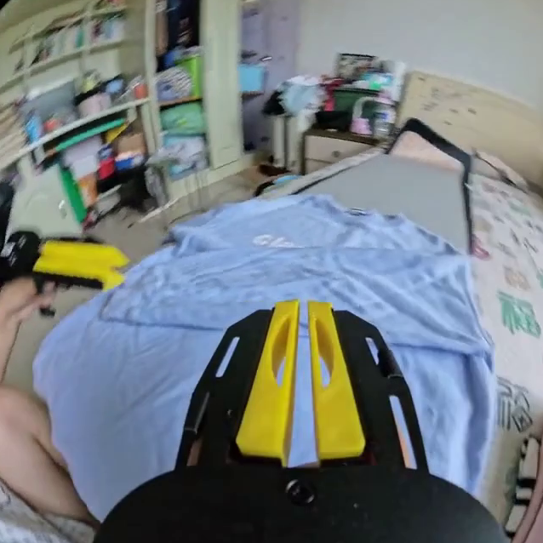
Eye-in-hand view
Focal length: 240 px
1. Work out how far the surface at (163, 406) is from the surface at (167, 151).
~1.53 meters.
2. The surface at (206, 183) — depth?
~2.50 meters.
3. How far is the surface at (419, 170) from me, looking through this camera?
~1.03 meters.
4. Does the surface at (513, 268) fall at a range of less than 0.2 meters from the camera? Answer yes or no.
No.
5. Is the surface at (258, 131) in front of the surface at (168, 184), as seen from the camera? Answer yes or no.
No.
